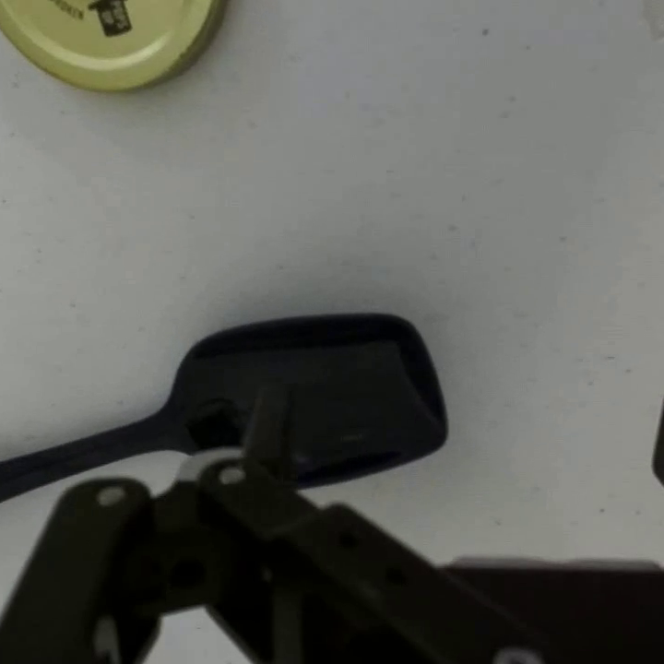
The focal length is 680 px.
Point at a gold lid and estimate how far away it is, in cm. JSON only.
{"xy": [112, 44], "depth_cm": 18.7}
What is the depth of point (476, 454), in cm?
23.3
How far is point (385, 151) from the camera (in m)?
0.201
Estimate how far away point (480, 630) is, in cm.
7.3
